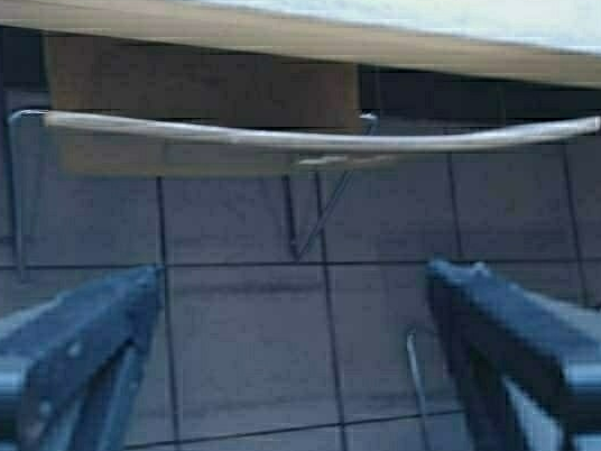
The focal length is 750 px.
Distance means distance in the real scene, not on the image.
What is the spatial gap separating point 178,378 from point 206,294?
0.465 ft

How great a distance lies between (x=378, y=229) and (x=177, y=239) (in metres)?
0.363

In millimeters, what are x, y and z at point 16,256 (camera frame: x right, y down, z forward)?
(-428, 47, 1121)

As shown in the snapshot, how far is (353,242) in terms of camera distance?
1.314 m

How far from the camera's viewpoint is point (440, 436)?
4.264 ft

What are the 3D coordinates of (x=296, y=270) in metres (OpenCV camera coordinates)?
(-0.007, 0.078, 1.266)

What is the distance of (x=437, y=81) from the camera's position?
1.420m

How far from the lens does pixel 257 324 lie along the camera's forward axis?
1.226 meters

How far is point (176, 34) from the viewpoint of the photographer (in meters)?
0.561

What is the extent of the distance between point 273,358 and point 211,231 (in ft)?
0.767

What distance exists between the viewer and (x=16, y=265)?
112.0cm

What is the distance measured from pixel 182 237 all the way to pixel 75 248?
16.7 centimetres

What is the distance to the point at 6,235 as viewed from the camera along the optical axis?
112.2 centimetres

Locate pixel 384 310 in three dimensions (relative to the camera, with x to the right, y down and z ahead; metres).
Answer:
(0.148, 0.150, 1.308)

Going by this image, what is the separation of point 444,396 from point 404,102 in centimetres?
54.6

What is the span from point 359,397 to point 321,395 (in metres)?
0.070

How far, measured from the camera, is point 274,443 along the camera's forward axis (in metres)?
1.204

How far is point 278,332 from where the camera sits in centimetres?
123.7
